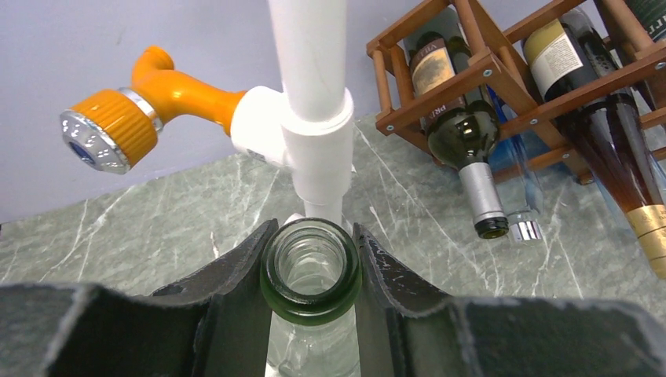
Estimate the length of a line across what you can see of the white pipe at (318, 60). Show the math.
True size ≈ 2.4 cm
Edge pixels: (279, 60), (344, 60)
Size in pixels = 344 - 279 = 65 px
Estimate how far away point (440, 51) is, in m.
0.37
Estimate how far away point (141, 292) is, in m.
0.43
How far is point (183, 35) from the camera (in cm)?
36.6
